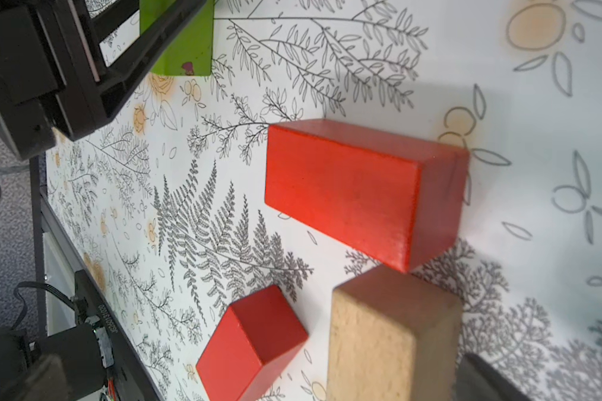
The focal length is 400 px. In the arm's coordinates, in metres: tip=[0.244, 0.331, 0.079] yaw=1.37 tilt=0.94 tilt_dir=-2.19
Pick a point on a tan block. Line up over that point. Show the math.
Tan block: pixel (396, 318)
Where the gripper would land: (361, 318)
Error right in the image: about 0.010 m
Error up in the image: about 0.004 m
Image right, in the arm's axes = (cos(yaw), sin(yaw)) = (cos(1.37), sin(1.37)) = (0.199, 0.980)
Image up, in the arm's axes = (-sin(yaw), cos(yaw)) = (-0.980, 0.199)
Move = error right * image right + error up * image up = 0.010 * (0.199, 0.980) + 0.004 * (-0.980, 0.199) = (-0.002, 0.011) m
Goal = tip + move = (0.244, 0.331) + (-0.002, 0.011) = (0.242, 0.342) m
Length of the move = sqrt((-0.002)^2 + 0.011^2) = 0.011 m
Lined up before the move (within 0.02 m)? 0.011 < 0.02, so yes
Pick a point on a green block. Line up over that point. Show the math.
Green block: pixel (186, 59)
Where the gripper would land: (361, 318)
Error right in the image: about -0.122 m
Error up in the image: about 0.079 m
Image right, in the arm's axes = (cos(yaw), sin(yaw)) = (cos(1.37), sin(1.37)) = (0.199, 0.980)
Image up, in the arm's axes = (-sin(yaw), cos(yaw)) = (-0.980, 0.199)
Move = error right * image right + error up * image up = -0.122 * (0.199, 0.980) + 0.079 * (-0.980, 0.199) = (-0.102, -0.104) m
Goal = tip + move = (0.244, 0.331) + (-0.102, -0.104) = (0.142, 0.227) m
Length of the move = sqrt((-0.102)^2 + (-0.104)^2) = 0.146 m
Lined up before the move (within 0.02 m)? 0.146 >= 0.02, so no
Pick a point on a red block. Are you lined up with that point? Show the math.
Red block: pixel (368, 184)
Where the gripper would land: (361, 318)
Error right in the image: about 0.002 m
Error up in the image: about 0.039 m
Image right, in the arm's axes = (cos(yaw), sin(yaw)) = (cos(1.37), sin(1.37)) = (0.199, 0.980)
Image up, in the arm's axes = (-sin(yaw), cos(yaw)) = (-0.980, 0.199)
Move = error right * image right + error up * image up = 0.002 * (0.199, 0.980) + 0.039 * (-0.980, 0.199) = (-0.038, 0.010) m
Goal = tip + move = (0.244, 0.331) + (-0.038, 0.010) = (0.206, 0.341) m
Length of the move = sqrt((-0.038)^2 + 0.010^2) = 0.039 m
Lined up (within 0.02 m)? 0.039 >= 0.02, so no
